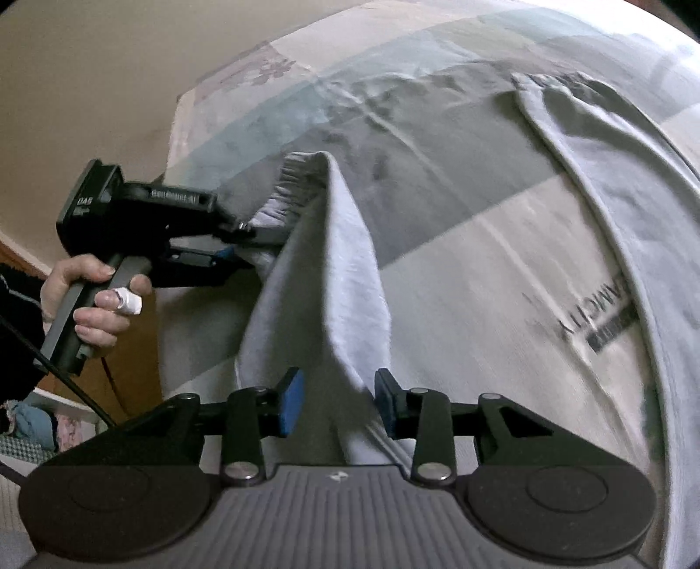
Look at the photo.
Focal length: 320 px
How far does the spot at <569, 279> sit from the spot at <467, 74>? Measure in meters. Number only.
0.302
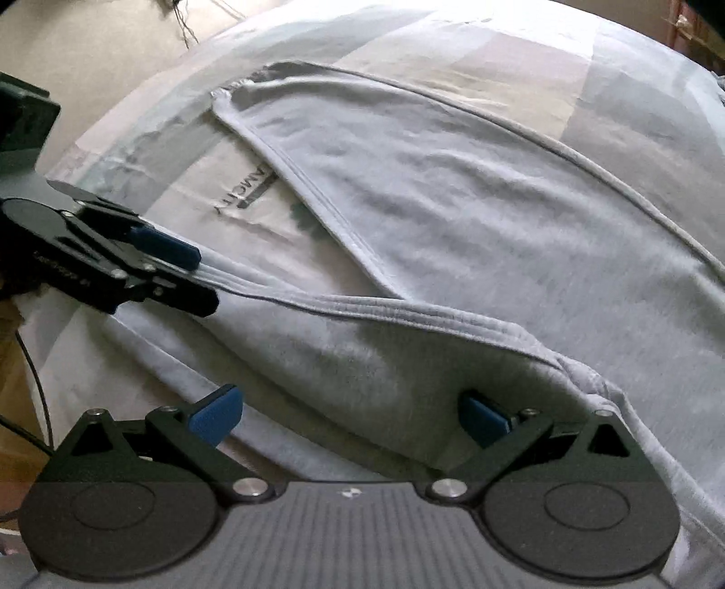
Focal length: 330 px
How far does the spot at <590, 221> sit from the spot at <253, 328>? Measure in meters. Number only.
0.266
